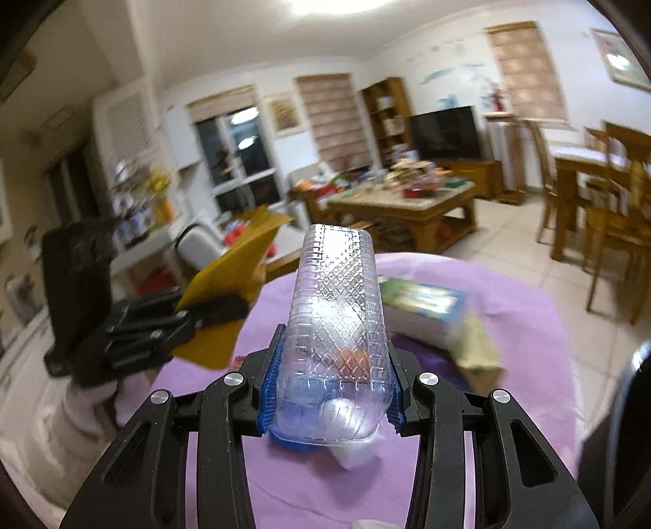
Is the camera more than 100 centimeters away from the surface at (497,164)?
yes
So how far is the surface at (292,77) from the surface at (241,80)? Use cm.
Estimated: 83.9 centimeters.
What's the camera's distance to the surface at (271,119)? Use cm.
That's 322.7 centimeters.
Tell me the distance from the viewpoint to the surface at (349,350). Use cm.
About 7.3 centimeters.
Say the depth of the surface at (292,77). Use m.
I'd estimate 3.123 meters.
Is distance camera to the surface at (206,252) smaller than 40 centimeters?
no
